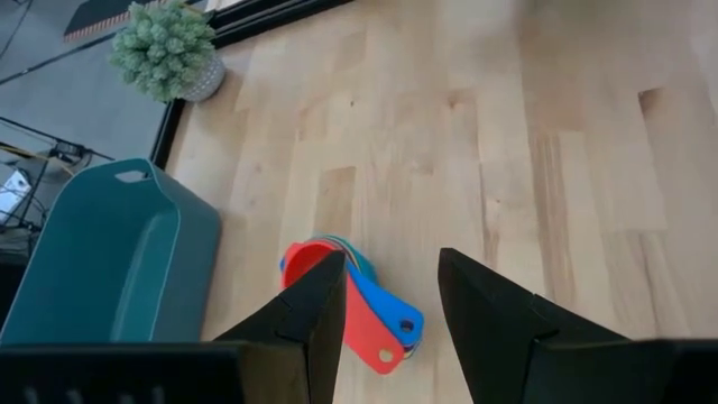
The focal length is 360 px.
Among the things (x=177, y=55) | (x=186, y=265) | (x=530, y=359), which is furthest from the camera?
(x=177, y=55)

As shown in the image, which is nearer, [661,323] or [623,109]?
[661,323]

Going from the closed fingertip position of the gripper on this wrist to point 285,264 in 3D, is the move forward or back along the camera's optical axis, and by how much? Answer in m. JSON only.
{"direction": "forward", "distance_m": 0.220}

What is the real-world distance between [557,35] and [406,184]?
22.4cm

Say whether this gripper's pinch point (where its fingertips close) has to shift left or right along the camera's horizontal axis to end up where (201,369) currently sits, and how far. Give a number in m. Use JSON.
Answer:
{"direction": "left", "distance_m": 0.026}

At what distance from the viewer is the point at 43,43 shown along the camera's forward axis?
3.39m

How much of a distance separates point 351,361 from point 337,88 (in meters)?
0.34

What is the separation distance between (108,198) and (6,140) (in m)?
3.54

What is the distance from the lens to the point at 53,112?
2996 mm

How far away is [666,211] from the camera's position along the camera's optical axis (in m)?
0.28

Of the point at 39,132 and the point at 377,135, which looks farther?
the point at 39,132

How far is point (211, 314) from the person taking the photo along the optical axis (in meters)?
0.44

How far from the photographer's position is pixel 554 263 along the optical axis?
0.998 feet

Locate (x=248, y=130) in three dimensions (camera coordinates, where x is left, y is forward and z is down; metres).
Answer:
(0.167, 0.533, -0.110)

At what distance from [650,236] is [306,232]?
1.061 ft

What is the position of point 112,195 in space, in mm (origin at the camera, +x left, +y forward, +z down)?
(337, 487, -13)

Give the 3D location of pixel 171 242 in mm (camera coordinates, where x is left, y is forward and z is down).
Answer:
(271, 513, 53)

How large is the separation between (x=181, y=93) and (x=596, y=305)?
0.58m

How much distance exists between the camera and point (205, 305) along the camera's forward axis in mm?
444

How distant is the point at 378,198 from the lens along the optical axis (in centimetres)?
39.9

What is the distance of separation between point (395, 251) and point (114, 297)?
1.321ft

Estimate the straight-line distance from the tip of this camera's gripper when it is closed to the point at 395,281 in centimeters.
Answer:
25.4

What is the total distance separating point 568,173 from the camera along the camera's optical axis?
32.6 centimetres

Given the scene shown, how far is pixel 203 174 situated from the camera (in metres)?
0.54

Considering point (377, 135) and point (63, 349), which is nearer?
point (63, 349)

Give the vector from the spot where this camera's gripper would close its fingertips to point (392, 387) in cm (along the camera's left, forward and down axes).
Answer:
(-1.7, 21.2, 14.3)

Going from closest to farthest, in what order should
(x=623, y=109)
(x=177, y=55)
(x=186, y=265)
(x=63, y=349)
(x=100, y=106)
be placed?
(x=63, y=349), (x=623, y=109), (x=186, y=265), (x=177, y=55), (x=100, y=106)
